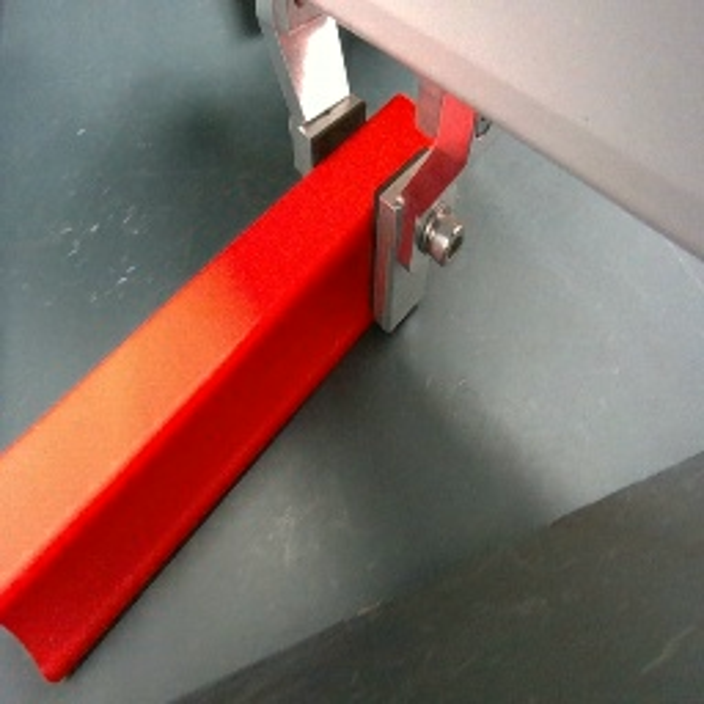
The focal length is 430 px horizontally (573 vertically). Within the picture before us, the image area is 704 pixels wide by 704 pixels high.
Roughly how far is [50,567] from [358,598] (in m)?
0.074

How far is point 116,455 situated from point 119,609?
3.2cm

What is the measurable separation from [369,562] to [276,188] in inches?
4.50

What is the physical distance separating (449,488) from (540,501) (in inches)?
1.04

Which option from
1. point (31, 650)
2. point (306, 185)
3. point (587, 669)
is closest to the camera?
point (587, 669)

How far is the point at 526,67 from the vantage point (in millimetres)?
65

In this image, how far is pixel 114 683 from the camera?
10.8 centimetres

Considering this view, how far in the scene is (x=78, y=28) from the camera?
8.62 inches

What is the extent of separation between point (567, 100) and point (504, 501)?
8.8cm

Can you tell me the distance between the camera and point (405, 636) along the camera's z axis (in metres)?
0.097

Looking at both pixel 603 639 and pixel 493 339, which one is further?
pixel 493 339

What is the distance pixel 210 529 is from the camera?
123mm

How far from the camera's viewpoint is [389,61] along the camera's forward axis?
206 mm

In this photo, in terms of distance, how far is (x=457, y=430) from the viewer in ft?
0.438

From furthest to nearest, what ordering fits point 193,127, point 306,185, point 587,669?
point 193,127, point 306,185, point 587,669

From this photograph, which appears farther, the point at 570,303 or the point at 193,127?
the point at 193,127

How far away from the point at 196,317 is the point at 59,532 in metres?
0.049

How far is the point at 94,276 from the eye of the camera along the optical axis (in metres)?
0.158

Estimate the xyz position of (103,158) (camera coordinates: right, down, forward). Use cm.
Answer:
(-10.3, -6.2, 18.2)

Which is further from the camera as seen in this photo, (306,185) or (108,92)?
(108,92)

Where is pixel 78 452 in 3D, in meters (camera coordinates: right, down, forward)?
(-0.065, 0.018, 0.103)

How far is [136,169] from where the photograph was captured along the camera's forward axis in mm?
179

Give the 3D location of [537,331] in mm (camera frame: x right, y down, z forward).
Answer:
(67, -5, 147)
